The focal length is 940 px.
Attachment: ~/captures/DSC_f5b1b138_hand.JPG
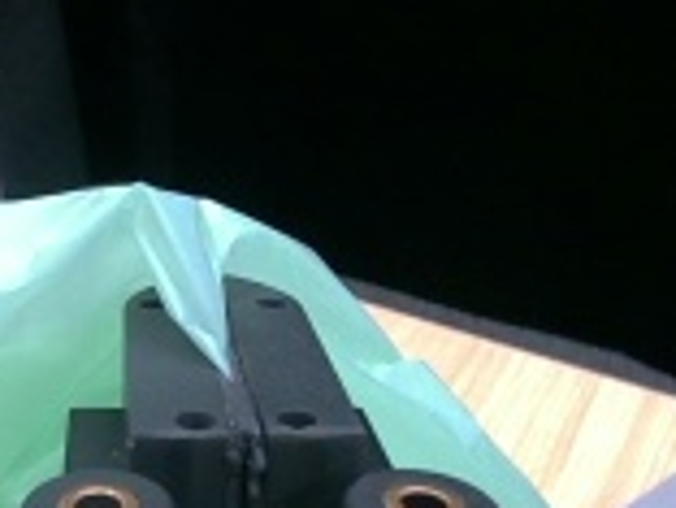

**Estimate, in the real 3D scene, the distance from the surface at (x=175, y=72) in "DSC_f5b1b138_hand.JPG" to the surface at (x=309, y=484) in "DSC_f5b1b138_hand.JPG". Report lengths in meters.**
1.37

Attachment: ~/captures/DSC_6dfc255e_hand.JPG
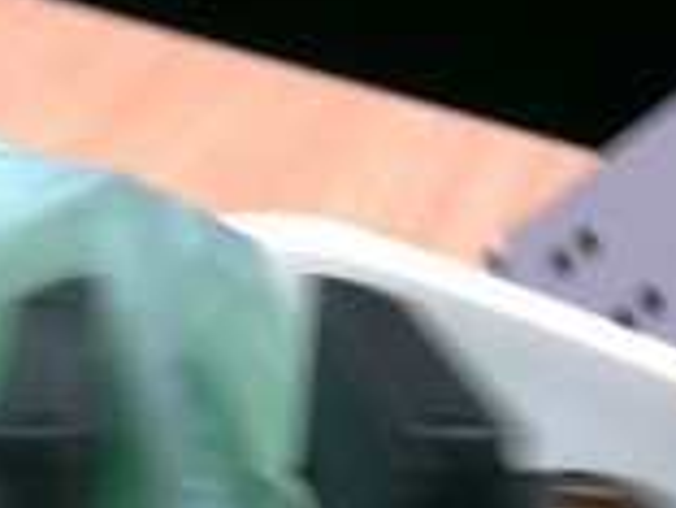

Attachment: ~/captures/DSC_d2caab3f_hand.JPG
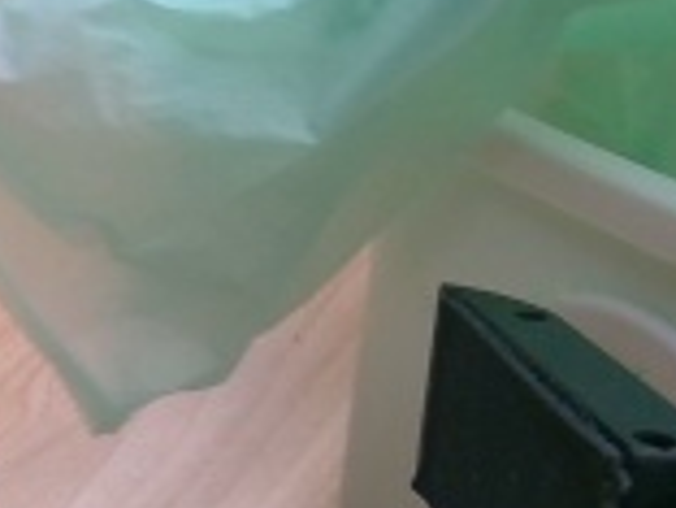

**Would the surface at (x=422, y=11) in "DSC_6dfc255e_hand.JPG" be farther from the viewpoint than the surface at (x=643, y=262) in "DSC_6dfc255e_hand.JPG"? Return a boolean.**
True

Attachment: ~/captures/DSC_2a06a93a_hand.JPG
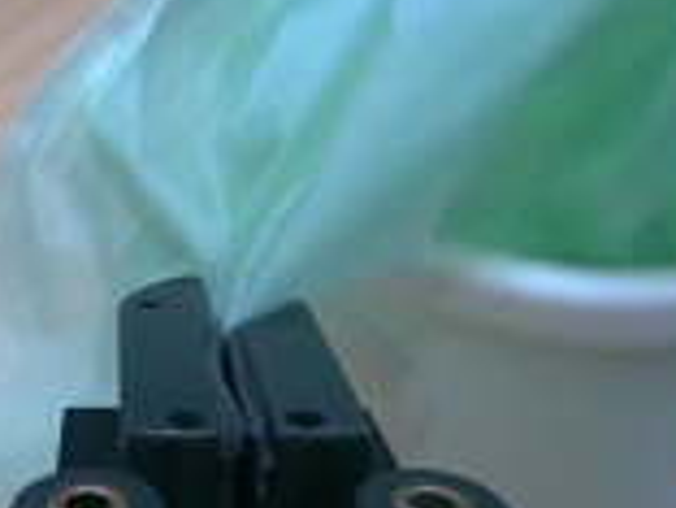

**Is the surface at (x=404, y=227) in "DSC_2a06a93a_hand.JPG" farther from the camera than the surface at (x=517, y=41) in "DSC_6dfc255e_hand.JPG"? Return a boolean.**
False

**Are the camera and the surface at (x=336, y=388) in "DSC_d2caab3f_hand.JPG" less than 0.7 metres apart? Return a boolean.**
True

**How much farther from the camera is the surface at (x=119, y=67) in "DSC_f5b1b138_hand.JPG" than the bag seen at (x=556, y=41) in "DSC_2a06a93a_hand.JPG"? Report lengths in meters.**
1.43

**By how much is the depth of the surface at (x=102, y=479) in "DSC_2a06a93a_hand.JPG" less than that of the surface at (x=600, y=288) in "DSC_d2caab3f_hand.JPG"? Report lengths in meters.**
0.07

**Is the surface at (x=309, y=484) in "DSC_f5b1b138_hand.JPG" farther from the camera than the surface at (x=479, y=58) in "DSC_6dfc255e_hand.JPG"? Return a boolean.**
False

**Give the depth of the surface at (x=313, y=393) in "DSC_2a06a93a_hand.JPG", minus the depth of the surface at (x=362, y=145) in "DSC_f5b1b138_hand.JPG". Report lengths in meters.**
-1.20

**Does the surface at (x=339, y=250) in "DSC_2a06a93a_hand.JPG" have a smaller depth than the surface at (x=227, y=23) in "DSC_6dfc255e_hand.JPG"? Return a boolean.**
True

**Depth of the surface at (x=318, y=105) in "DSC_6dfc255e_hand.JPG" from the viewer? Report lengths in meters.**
0.52

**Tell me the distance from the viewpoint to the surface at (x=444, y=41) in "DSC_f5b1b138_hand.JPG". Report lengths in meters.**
1.17

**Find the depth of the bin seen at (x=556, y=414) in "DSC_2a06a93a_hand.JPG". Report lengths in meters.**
0.14

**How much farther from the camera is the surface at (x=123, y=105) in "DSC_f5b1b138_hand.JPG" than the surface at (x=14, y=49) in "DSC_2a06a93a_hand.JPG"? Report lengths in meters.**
1.01

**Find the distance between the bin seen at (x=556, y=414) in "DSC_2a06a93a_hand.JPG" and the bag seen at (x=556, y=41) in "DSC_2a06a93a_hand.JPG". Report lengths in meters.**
0.05

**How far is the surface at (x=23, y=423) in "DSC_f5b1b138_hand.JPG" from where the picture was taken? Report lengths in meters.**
0.12

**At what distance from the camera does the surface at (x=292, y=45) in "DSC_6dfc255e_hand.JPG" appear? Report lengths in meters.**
1.23

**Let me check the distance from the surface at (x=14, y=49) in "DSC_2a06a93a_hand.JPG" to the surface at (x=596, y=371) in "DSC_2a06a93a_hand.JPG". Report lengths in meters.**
0.52

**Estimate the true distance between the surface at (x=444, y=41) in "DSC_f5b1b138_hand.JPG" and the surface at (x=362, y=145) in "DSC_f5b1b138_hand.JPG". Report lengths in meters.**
0.18

